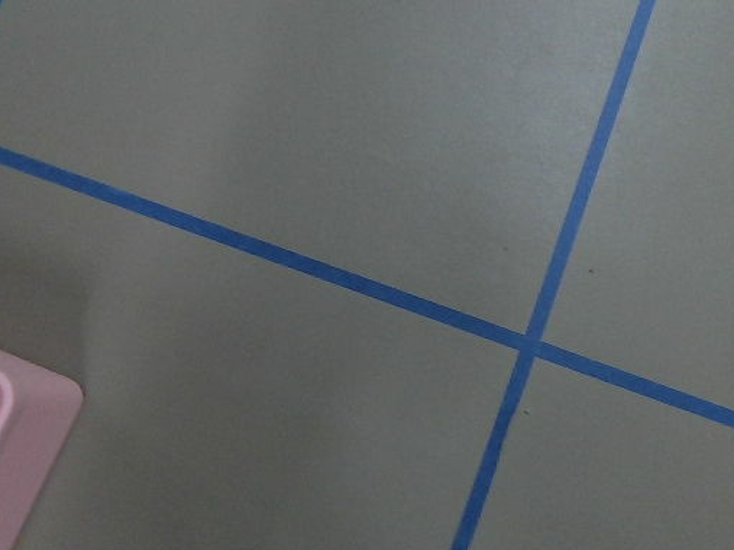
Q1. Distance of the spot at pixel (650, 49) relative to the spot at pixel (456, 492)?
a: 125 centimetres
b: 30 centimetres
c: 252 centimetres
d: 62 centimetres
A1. b

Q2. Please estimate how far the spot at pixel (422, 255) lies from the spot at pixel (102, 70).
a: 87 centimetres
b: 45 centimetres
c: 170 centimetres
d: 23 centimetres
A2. d

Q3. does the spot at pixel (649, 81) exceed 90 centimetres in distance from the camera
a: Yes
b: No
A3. b

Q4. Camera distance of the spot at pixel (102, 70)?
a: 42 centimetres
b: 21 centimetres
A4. a

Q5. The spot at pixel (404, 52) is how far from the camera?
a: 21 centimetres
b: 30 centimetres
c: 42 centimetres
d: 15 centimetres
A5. c

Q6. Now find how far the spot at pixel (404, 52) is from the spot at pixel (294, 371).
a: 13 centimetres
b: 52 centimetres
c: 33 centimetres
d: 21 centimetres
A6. d

